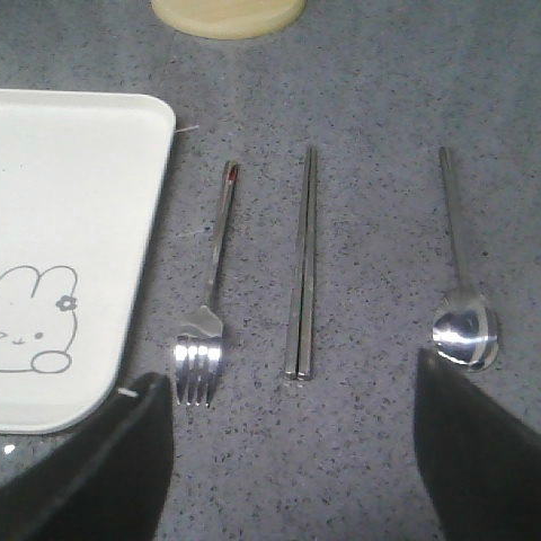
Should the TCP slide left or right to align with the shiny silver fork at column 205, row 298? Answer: Left.
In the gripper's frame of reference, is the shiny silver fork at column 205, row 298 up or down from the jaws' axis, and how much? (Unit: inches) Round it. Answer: Down by 3 in.
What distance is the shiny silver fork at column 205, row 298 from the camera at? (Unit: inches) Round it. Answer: 13 in.
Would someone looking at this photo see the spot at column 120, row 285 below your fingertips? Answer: No.
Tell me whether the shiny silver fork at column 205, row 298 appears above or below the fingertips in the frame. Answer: Above.
